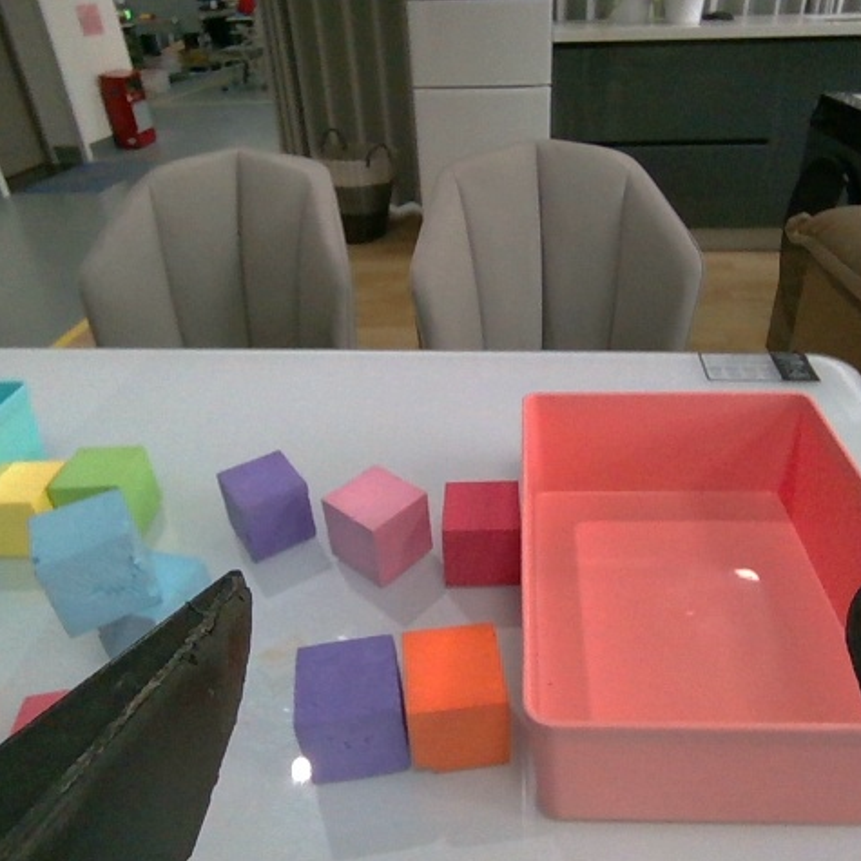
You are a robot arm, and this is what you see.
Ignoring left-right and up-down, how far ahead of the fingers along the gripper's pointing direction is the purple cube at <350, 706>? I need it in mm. 209 millimetres forward.
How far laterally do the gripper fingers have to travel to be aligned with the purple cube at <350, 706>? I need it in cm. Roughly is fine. Something like 9 centimetres to the left.
